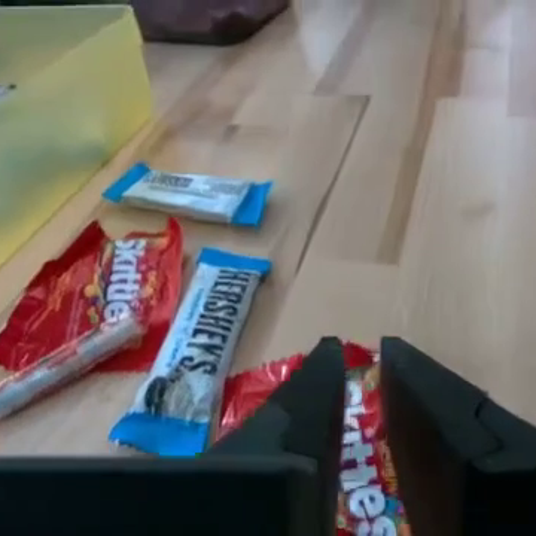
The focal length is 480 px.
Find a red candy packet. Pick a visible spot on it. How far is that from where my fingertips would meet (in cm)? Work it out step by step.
Where the fingertips would meet: at (363, 356), depth ≈ 11.0 cm
Red candy packet: at (110, 277), depth ≈ 21.6 cm
Forward = object depth - fingertip depth = 21.6 - 11.0 = 10.6 cm
Right of the fingertips ≈ -10.3 cm
Down from the fingertips ≈ -1.7 cm
Total distance = sqrt(forward^2 + right^2 + down^2) = sqrt(10.6^2 + (-10.3)^2 + (-1.7)^2) = 14.9 cm
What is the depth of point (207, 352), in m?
0.182
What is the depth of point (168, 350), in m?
0.181
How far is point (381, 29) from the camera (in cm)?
40.2
